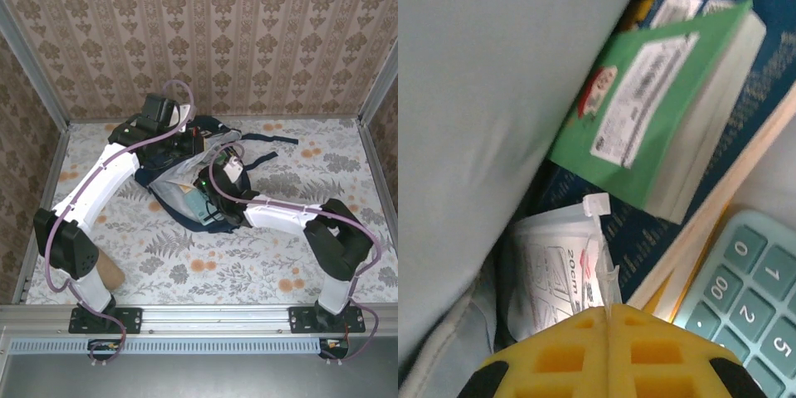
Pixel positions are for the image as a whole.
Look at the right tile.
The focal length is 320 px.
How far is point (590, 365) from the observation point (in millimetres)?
62

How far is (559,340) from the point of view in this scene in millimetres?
71

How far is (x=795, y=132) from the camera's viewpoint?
0.603 ft

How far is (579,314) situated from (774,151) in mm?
164

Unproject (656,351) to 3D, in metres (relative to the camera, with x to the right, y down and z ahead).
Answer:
(0.013, 0.034, 0.071)

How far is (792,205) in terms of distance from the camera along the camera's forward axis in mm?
177

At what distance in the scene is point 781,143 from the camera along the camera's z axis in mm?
189

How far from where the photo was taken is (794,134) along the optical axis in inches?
7.26

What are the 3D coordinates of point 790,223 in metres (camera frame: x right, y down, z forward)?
(0.107, 0.013, 0.175)

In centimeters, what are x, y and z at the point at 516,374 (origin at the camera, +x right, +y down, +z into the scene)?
(-1.5, 3.2, 5.9)

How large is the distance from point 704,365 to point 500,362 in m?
0.04

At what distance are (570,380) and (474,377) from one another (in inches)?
0.70

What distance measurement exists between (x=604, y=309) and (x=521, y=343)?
0.03m

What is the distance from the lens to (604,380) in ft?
0.19

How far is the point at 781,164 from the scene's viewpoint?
18.6 centimetres

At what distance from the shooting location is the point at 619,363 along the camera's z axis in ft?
0.20
